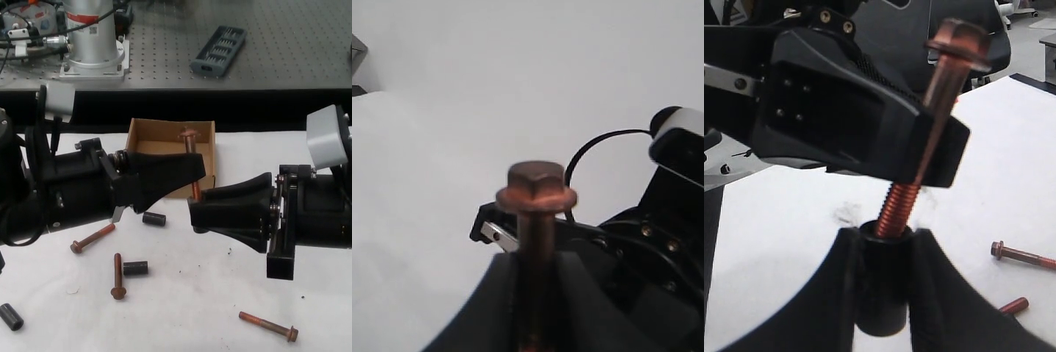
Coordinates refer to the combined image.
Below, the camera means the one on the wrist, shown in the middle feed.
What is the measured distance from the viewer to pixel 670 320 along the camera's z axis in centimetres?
15.3

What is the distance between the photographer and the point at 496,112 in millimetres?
771

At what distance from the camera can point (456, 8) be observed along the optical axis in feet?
2.479

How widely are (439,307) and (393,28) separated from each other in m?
0.549

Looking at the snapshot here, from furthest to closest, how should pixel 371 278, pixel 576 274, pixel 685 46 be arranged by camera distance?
pixel 685 46
pixel 371 278
pixel 576 274

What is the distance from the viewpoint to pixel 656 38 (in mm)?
680

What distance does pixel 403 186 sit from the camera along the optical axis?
2.014 feet

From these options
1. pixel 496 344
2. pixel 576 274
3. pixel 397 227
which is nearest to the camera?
pixel 496 344

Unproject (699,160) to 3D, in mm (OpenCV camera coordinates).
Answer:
(75, -7, 191)

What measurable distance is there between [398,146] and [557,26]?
1.073 feet

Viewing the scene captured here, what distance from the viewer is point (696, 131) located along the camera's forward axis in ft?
0.620

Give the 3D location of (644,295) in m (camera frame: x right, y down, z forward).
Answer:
(0.043, 0.044, 0.160)

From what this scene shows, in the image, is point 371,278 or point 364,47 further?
point 364,47

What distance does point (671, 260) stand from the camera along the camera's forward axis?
0.178 m

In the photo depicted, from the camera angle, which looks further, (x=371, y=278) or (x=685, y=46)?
(x=685, y=46)

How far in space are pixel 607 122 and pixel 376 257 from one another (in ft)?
1.405

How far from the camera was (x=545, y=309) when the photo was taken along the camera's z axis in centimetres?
10.8

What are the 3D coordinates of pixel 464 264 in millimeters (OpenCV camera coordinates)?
(-81, 113, 562)

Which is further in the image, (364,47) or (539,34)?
(364,47)

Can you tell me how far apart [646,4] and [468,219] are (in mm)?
435

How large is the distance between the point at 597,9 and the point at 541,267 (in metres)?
0.665

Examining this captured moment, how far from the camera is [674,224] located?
0.653ft

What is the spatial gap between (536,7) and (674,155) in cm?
59.1
